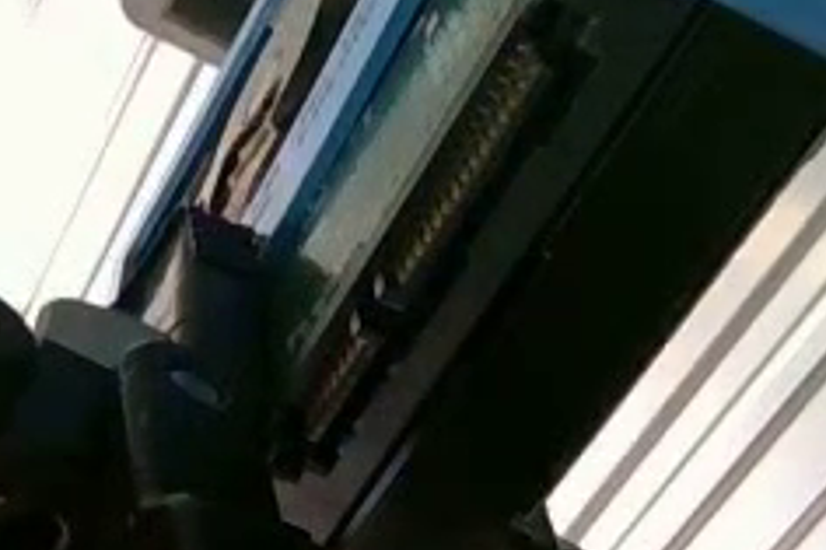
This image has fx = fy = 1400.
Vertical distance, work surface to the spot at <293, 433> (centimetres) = 35.5
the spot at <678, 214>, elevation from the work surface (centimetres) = 35.9
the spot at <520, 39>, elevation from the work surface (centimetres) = 35.3
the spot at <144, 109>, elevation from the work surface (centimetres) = 0.0
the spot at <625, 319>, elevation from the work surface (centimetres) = 35.9
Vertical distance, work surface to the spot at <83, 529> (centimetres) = 37.0
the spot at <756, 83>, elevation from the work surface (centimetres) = 36.0
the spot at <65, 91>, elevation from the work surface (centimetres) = 0.0
